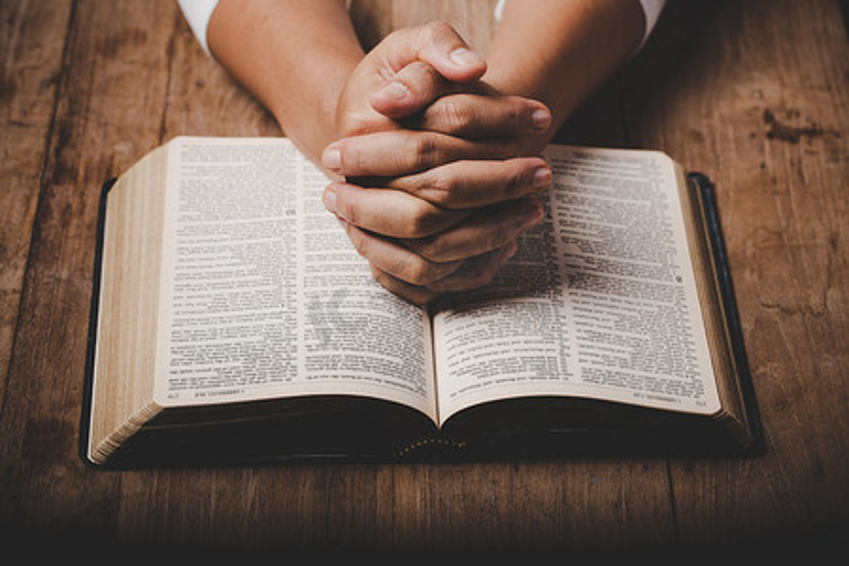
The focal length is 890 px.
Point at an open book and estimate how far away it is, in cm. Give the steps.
Position in the image: (382, 365)
Edge pixels: (93, 314), (738, 331)
Size in pixels = √((738 - 93)² + (331 - 314)²) = 645 px
Physical size ≈ 28.5 cm
Distance = focal length × physical size / size in pixels = 890 × 28.5 / 645 = 39.3 cm
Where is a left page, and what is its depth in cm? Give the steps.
Position in the image: (272, 289)
Edge pixels: (170, 146), (434, 417)
Size in pixels = √((434 - 170)² + (417 - 146)²) = 378 px
Physical size ≈ 16.7 cm
Distance = focal length × physical size / size in pixels = 890 × 16.7 / 378 = 39.3 cm
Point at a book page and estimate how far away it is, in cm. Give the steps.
Position in the image: (589, 297)
Edge pixels: (446, 417), (680, 202)
Size in pixels = √((680 - 446)² + (417 - 202)²) = 318 px
Physical size ≈ 14.3 cm
Distance = focal length × physical size / size in pixels = 890 × 14.3 / 318 = 40.0 cm
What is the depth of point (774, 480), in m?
0.404
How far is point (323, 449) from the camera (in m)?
0.397
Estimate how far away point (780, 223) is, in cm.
45.7
